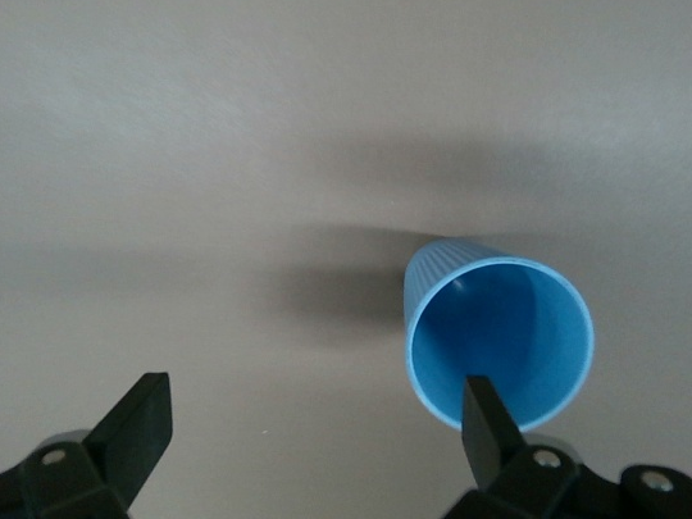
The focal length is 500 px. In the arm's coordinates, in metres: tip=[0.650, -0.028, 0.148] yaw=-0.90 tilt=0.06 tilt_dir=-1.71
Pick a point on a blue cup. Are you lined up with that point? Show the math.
Blue cup: at (495, 314)
Spot straight below the gripper: (321, 287)
Gap right in the picture ≈ 0.102 m
Gap up in the picture ≈ -0.013 m
Picture right, in the arm's axes = (cos(yaw), sin(yaw)) = (cos(-0.90), sin(-0.90)) = (0.622, -0.783)
Picture up, in the arm's axes = (-sin(yaw), cos(yaw)) = (0.783, 0.622)
Move = gap right * picture right + gap up * picture up = 0.102 * (0.622, -0.783) + (-0.013) * (0.783, 0.622) = (0.053, -0.088) m
Goal = tip + move = (0.650, -0.028) + (0.053, -0.088) = (0.703, -0.116) m
Length of the move = sqrt(0.053^2 + (-0.088)^2) = 0.103 m
Lined up (within 0.02 m)? 0.103 >= 0.02, so no
